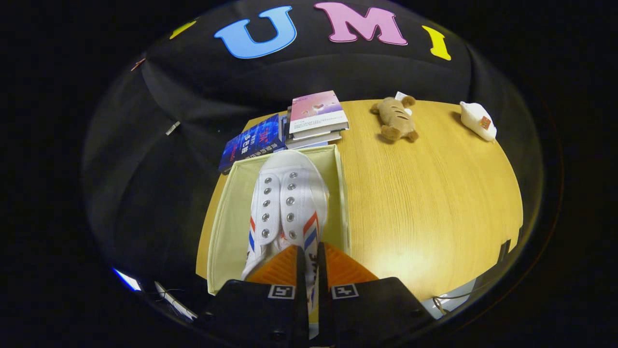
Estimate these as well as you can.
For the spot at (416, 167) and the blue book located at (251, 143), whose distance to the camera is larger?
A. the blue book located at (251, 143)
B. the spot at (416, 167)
A

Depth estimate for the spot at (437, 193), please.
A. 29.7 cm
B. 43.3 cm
A

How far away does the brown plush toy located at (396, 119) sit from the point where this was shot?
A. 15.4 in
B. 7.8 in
A

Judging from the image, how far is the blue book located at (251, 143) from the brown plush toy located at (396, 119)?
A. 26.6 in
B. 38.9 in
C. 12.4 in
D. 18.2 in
D

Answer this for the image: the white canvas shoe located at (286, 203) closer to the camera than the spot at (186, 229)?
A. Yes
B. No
A

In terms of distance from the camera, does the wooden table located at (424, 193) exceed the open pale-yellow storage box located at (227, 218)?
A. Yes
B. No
A

